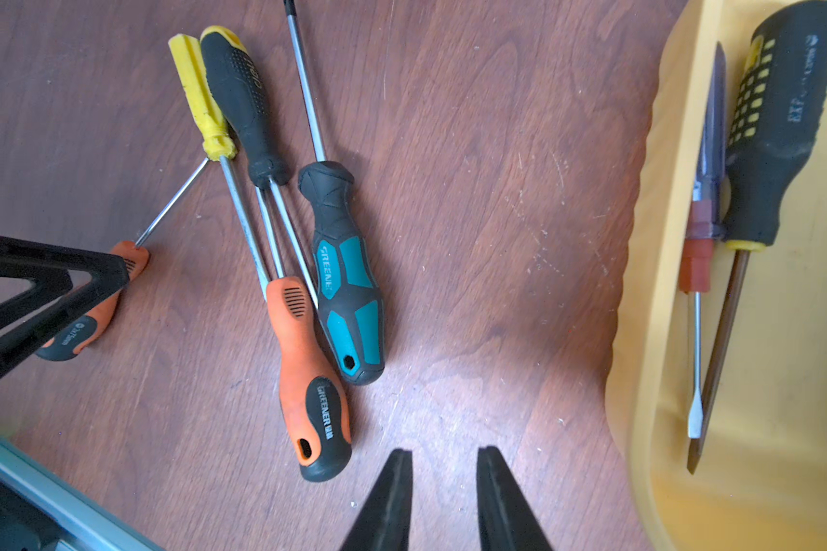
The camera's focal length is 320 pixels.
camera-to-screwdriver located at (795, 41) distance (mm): 127
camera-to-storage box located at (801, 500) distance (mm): 145
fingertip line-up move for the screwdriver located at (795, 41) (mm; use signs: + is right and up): 136, 111
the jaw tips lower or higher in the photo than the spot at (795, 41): lower
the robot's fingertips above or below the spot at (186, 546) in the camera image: above
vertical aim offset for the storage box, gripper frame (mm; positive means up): -58
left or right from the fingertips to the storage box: right
